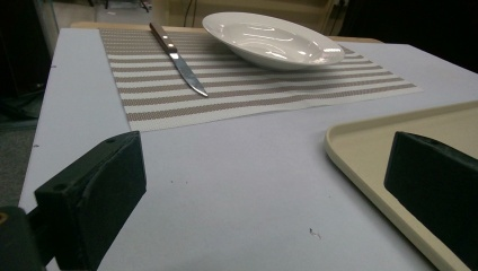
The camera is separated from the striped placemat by 0.239 m.
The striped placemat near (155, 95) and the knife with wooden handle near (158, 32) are 0.163 m apart.
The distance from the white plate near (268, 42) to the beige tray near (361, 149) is 0.254 m.
